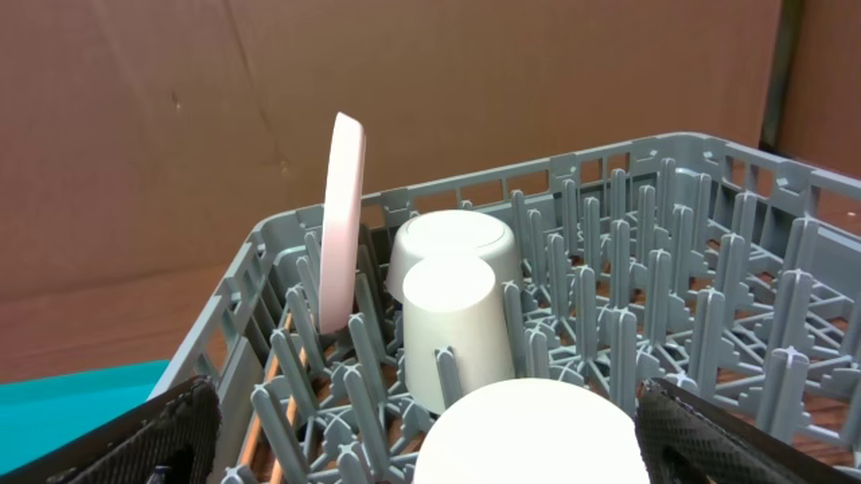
Q1. how should the end effector move to reach the pale dish at (x=523, y=437), relative to itself
A rough figure will do.
A1. Looks like 2 inches right, 3 inches down and 2 inches forward.

